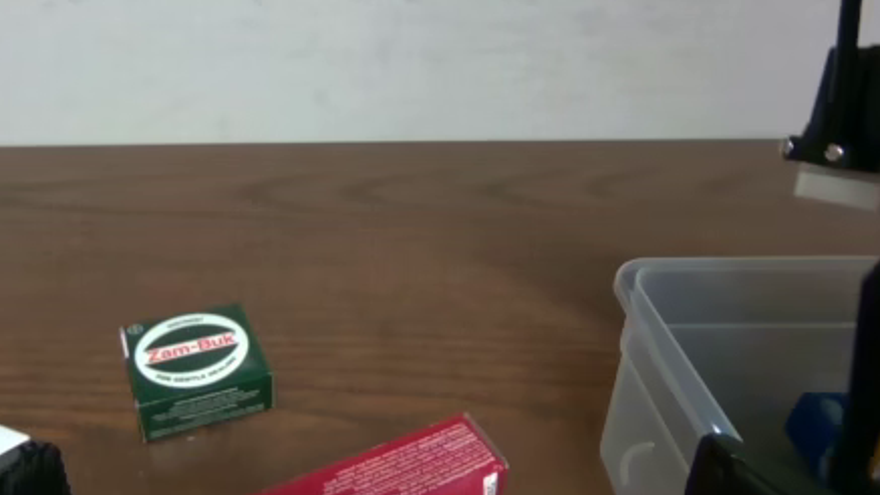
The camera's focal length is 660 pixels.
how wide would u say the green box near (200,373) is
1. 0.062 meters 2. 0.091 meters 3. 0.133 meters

1. 0.062 meters

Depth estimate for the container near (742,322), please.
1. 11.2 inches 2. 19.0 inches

1. 11.2 inches

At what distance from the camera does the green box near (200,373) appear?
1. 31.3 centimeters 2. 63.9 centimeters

1. 31.3 centimeters

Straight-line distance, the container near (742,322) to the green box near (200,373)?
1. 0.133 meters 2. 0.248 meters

2. 0.248 meters

